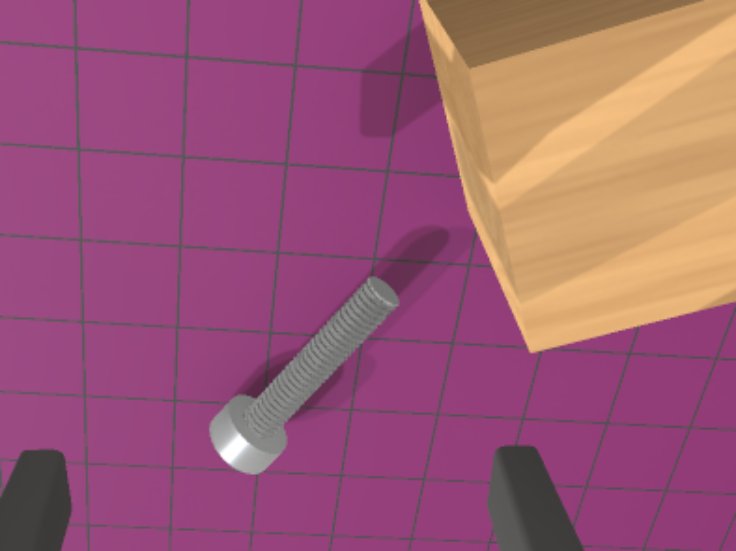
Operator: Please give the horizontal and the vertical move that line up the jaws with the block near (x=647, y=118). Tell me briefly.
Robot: About 0.036 metres right and 0.043 metres up.
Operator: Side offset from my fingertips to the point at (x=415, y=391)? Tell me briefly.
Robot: From here, 0.022 metres right.
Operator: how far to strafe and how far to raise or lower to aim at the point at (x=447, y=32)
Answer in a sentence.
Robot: 0.018 metres right and 0.048 metres up should do it.
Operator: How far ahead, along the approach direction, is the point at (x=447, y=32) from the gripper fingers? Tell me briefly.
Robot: 0.015 metres.
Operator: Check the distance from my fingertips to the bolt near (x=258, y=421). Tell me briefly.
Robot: About 0.035 metres straight-line.
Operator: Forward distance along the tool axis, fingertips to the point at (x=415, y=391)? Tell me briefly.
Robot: Something like 0.038 metres.
